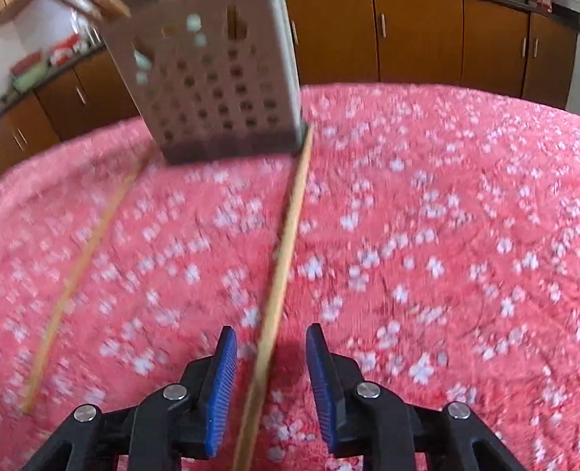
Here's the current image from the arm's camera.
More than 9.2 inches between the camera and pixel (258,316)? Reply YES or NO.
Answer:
NO.
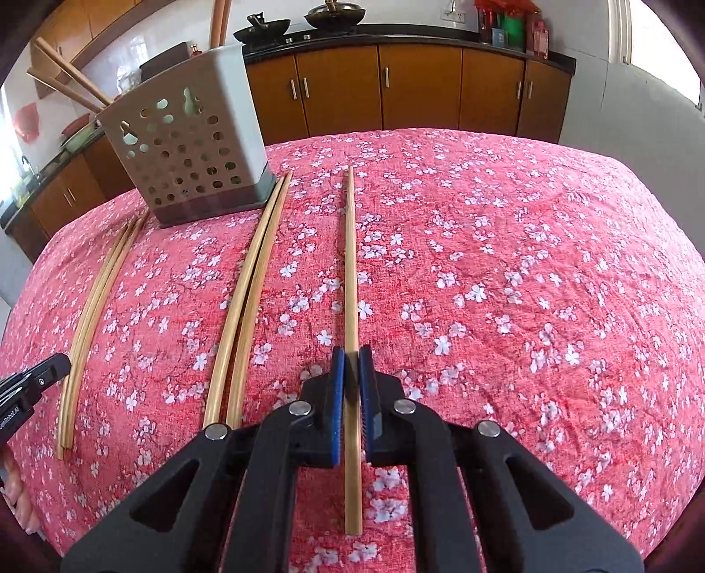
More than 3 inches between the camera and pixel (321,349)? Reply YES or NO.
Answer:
YES.
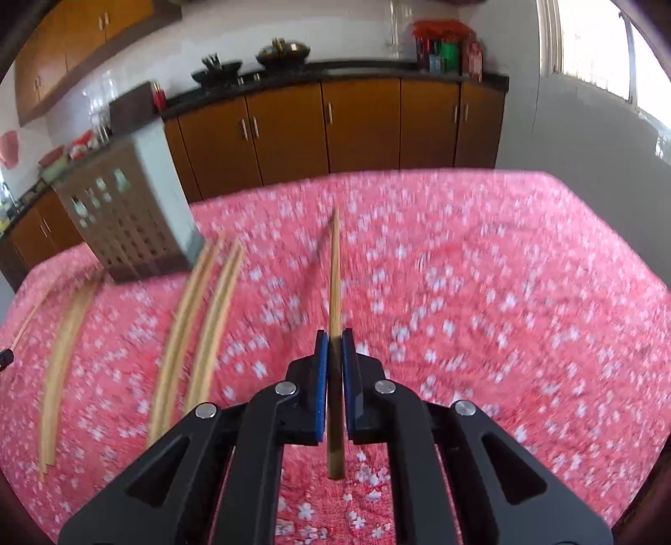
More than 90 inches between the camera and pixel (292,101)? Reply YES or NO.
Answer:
NO.
